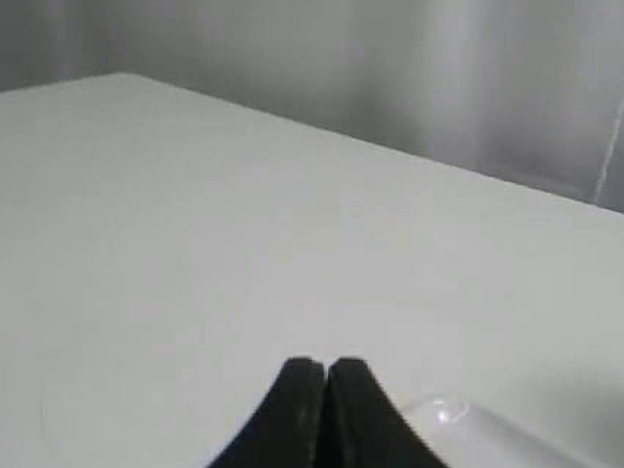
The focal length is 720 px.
* **the point at <472, 236> distance from viewpoint:** 0.66 m
* **straight-line distance the point at <94, 237> to the point at <489, 457>:** 0.39 m
* **the point at <132, 318> or the point at <489, 457> nearer camera:** the point at <489, 457>
* **the point at <478, 364>/the point at <94, 237> closer to camera:** the point at <478, 364>
